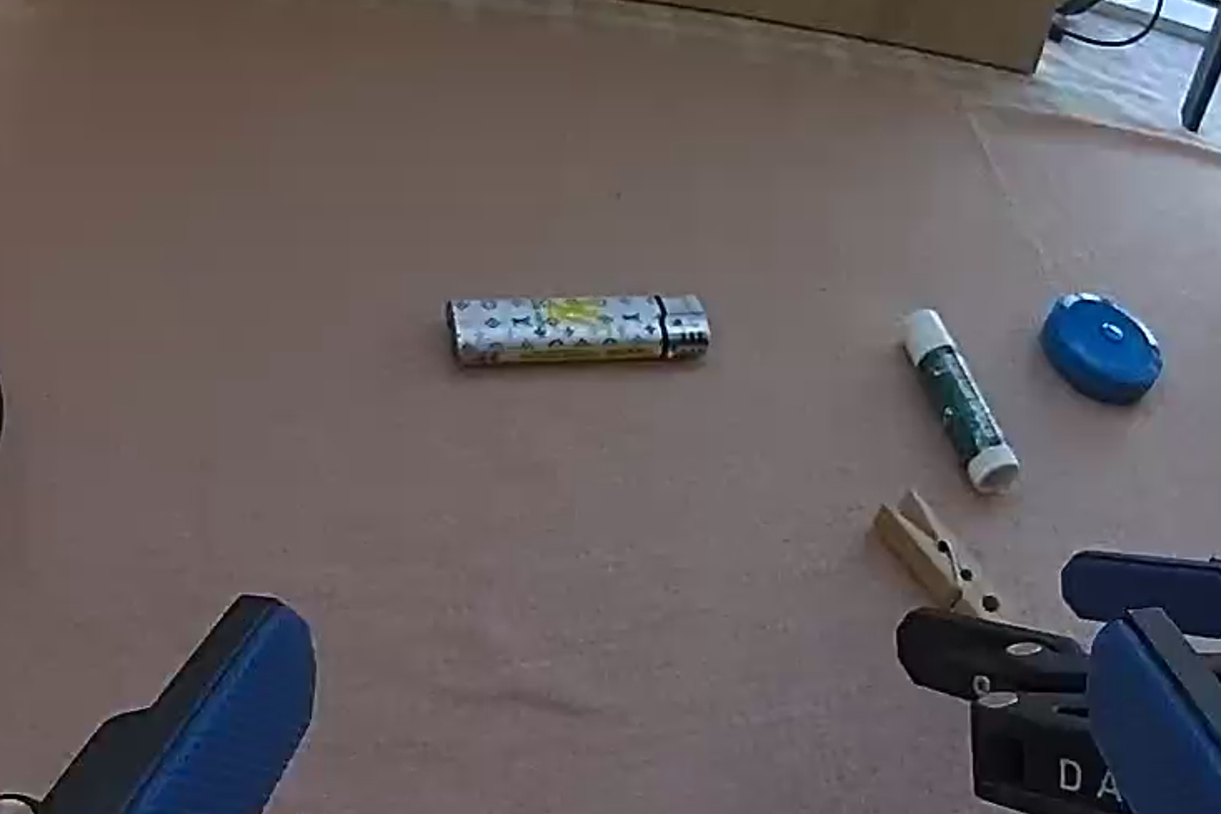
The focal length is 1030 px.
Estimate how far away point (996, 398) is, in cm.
35.3
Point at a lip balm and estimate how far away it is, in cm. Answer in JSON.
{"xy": [960, 398], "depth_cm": 32.7}
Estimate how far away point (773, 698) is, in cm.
24.7
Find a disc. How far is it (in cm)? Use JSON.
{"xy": [1101, 348], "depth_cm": 36.6}
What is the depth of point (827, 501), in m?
0.30
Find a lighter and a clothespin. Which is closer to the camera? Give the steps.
Lighter: at (577, 328), depth ≈ 31.3 cm
Clothespin: at (931, 548), depth ≈ 28.4 cm
Compare the depths: 28.4 < 31.3
Answer: clothespin
